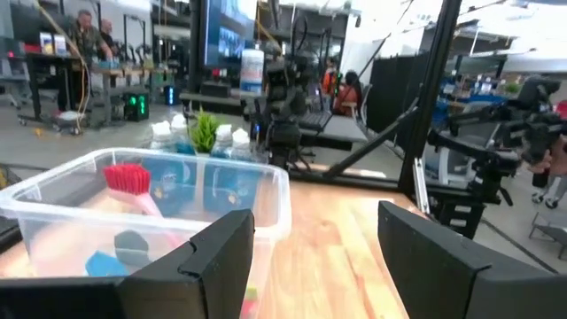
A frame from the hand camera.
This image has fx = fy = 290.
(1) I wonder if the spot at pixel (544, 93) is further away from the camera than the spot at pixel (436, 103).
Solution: nope
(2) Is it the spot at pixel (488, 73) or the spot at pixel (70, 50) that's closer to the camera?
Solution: the spot at pixel (70, 50)
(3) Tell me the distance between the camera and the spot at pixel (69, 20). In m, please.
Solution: about 3.71 meters
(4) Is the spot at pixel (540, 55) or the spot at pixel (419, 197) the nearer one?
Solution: the spot at pixel (419, 197)
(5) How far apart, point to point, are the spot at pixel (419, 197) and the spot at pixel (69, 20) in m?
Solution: about 4.77 meters
